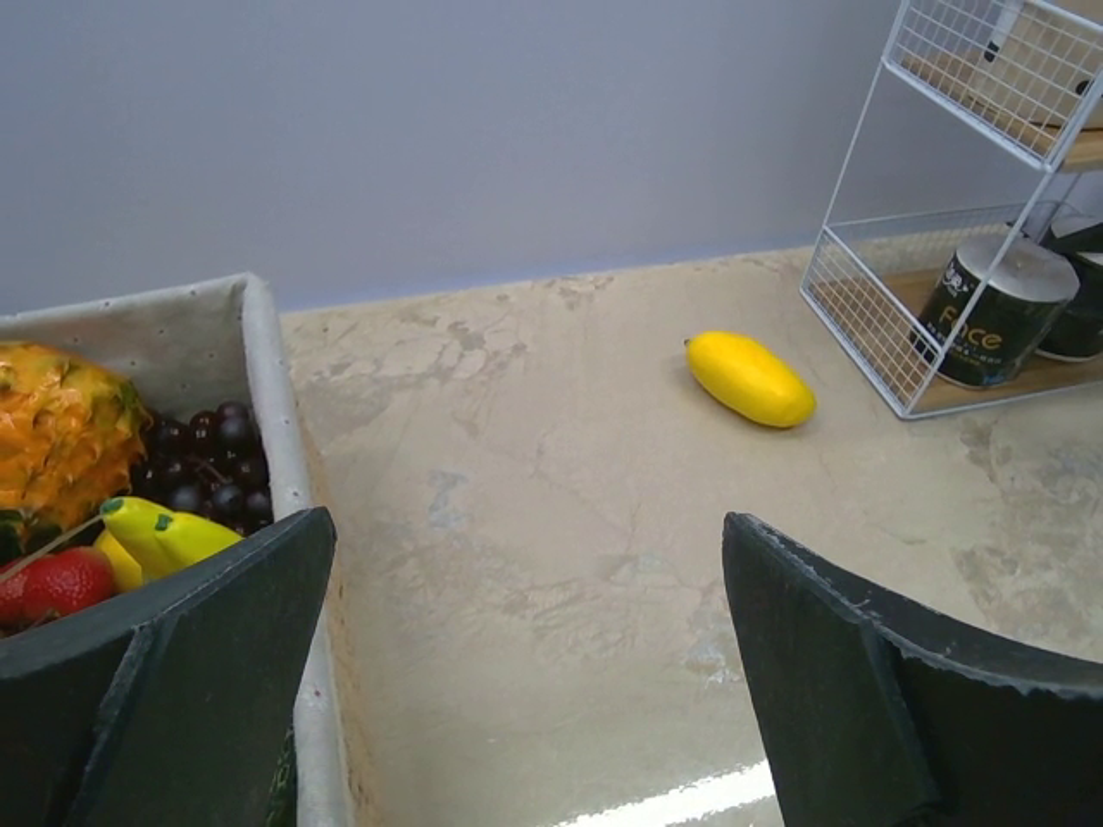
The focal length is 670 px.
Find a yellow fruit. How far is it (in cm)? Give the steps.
Pixel: (733, 366)
Edge pixels: (695, 336), (803, 422)
Size in the image = √((803 - 695)² + (422 - 336)²) = 138 px
Real size ≈ 11.8 cm
Distance = focal length · real size / size in the image = 670 · 11.8 / 138 = 57.3 cm
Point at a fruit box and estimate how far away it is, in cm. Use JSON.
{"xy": [197, 345], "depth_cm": 42.8}
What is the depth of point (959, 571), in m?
0.502
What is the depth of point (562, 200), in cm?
67.9
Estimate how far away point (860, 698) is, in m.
0.083
